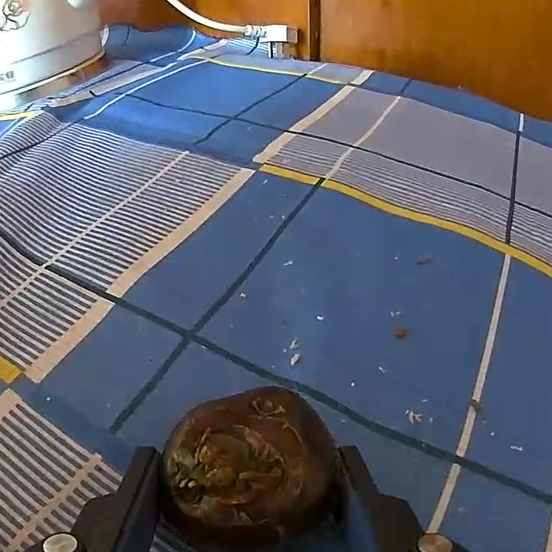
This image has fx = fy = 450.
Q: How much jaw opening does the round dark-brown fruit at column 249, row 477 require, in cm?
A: 4.0 cm
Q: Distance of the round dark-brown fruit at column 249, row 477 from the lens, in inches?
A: 3.8 in
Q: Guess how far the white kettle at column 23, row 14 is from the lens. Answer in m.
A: 0.273 m
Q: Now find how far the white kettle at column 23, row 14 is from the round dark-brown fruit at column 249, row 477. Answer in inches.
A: 15.5 in
